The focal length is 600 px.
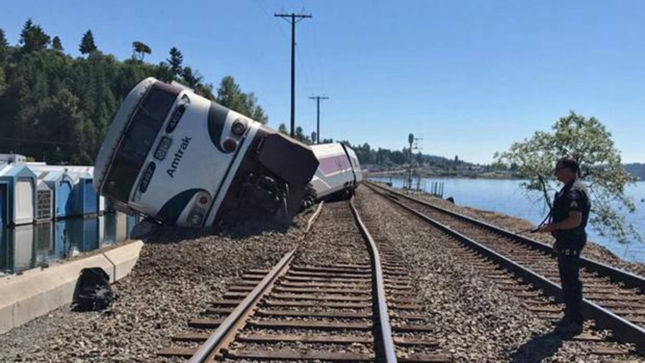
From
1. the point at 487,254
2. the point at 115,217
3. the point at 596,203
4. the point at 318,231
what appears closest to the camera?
the point at 487,254

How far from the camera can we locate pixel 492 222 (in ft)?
85.6

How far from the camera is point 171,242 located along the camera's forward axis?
40.8 ft

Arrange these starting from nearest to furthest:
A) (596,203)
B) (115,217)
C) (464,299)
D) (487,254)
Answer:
(464,299)
(487,254)
(596,203)
(115,217)

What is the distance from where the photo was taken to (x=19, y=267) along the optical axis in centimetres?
2583

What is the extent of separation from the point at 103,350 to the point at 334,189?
73.9 feet

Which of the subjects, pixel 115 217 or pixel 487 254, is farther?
pixel 115 217

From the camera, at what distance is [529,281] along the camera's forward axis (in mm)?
9328

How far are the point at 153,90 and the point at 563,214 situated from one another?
992 cm

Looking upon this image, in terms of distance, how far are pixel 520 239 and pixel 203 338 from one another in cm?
1094

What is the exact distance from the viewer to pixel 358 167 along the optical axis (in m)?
36.3

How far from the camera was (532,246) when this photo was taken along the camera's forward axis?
45.8 feet

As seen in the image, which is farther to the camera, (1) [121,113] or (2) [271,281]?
(1) [121,113]

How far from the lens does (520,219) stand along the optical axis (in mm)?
35500

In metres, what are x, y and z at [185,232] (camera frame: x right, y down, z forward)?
(-3.04, 1.13, 13.35)

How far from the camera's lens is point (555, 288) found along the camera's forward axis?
26.9 ft

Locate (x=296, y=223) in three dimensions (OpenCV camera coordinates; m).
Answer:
(-0.70, 1.11, 15.88)

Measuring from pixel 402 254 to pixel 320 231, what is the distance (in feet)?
12.5

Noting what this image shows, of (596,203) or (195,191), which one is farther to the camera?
(596,203)

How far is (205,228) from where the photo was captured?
13.6 m

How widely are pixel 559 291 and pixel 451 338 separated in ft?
8.85

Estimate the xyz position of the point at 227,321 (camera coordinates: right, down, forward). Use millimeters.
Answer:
(-977, 1430, 6137)

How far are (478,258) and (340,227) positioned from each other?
5.74 meters
